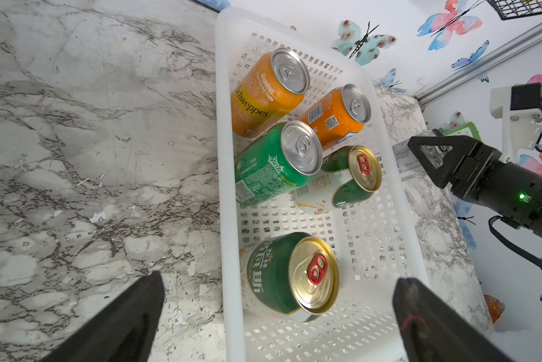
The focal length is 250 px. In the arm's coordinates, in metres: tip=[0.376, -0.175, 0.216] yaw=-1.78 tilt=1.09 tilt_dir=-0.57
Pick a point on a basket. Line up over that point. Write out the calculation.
Basket: at (369, 232)
Where the gripper would land: (160, 293)
Gap right in the image ≈ 0.250 m
Gap up in the image ≈ 0.070 m
Image right, in the arm's axes = (cos(yaw), sin(yaw)) = (cos(-1.78), sin(-1.78)) = (-0.208, -0.978)
Image up, in the arm's axes = (-sin(yaw), cos(yaw)) = (0.978, -0.208)
Move = gap right * image right + gap up * image up = 0.250 * (-0.208, -0.978) + 0.070 * (0.978, -0.208) = (0.016, -0.259) m
Goal = tip + move = (0.376, -0.175) + (0.016, -0.259) = (0.392, -0.434) m
Length of the move = sqrt(0.016^2 + (-0.259)^2) = 0.259 m
Lined up already (within 0.02 m)? 0.259 >= 0.02, so no
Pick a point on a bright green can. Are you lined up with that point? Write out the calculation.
Bright green can: at (278, 164)
Where the gripper would land: (160, 293)
Gap right in the image ≈ 0.056 m
Gap up in the image ≈ 0.096 m
Image right, in the arm's axes = (cos(yaw), sin(yaw)) = (cos(-1.78), sin(-1.78)) = (-0.208, -0.978)
Image up, in the arm's axes = (-sin(yaw), cos(yaw)) = (0.978, -0.208)
Move = gap right * image right + gap up * image up = 0.056 * (-0.208, -0.978) + 0.096 * (0.978, -0.208) = (0.082, -0.075) m
Goal = tip + move = (0.376, -0.175) + (0.082, -0.075) = (0.458, -0.250) m
Length of the move = sqrt(0.082^2 + (-0.075)^2) = 0.111 m
Lined up (within 0.02 m)? 0.111 >= 0.02, so no
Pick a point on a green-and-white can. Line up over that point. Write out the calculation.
Green-and-white can: at (287, 265)
Where the gripper would land: (160, 293)
Gap right in the image ≈ 0.060 m
Gap up in the image ≈ 0.017 m
Image right, in the arm's axes = (cos(yaw), sin(yaw)) = (cos(-1.78), sin(-1.78)) = (-0.208, -0.978)
Image up, in the arm's axes = (-sin(yaw), cos(yaw)) = (0.978, -0.208)
Move = gap right * image right + gap up * image up = 0.060 * (-0.208, -0.978) + 0.017 * (0.978, -0.208) = (0.004, -0.062) m
Goal = tip + move = (0.376, -0.175) + (0.004, -0.062) = (0.380, -0.237) m
Length of the move = sqrt(0.004^2 + (-0.062)^2) = 0.062 m
Lined up already (within 0.02 m)? 0.062 >= 0.02, so no
